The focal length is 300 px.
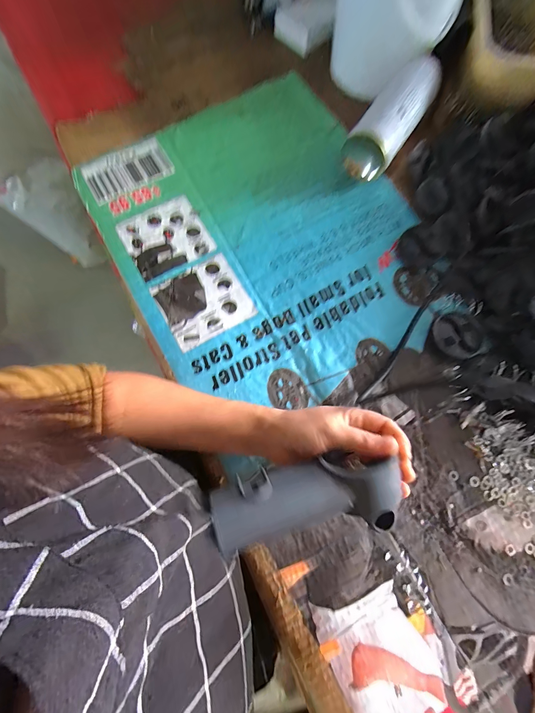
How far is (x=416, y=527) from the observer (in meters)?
0.319

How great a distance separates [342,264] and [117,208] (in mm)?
315

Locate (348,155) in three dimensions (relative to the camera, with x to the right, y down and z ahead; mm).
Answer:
(109, -269, 400)

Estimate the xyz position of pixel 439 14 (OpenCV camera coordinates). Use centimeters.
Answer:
(21.9, -43.4, 38.0)

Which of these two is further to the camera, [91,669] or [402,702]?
[402,702]

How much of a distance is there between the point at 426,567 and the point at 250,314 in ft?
1.101

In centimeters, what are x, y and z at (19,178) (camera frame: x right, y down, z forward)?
(-71.8, -51.6, 86.7)

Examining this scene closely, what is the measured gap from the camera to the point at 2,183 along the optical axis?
0.885 metres

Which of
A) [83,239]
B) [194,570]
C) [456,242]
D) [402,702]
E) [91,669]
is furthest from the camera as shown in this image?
[83,239]

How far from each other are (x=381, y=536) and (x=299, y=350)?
0.219 m

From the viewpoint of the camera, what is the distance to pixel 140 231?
1.316 feet

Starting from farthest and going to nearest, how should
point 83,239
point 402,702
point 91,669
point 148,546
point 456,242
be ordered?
point 83,239 → point 456,242 → point 402,702 → point 148,546 → point 91,669

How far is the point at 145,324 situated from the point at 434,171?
17.27 inches

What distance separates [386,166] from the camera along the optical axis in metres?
0.395

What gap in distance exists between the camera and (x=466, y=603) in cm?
30.2

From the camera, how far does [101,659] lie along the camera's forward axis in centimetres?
10.4

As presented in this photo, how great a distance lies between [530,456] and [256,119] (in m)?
0.574

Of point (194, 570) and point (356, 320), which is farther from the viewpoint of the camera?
point (356, 320)

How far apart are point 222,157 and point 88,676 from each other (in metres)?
0.519

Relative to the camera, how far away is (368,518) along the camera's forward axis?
0.237 m

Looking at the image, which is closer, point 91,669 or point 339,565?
point 91,669

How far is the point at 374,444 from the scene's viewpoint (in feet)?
0.817

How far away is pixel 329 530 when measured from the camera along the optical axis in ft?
1.038
